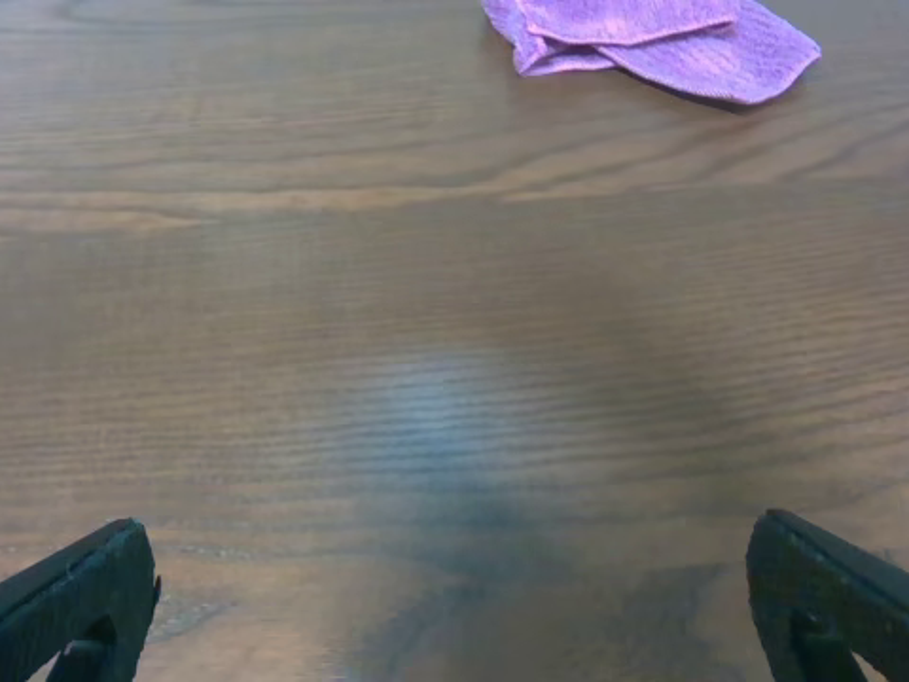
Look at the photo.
Must the jaws be moved left so they line up with the cloth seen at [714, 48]? Yes or no? No.
How much approach distance remains between the fingertips and the cloth? Report lengths in millimetres. 322 mm.
wrist cam: the cloth above or below the jaws' center line, how far
Report lengths in millimetres. 77 mm up.
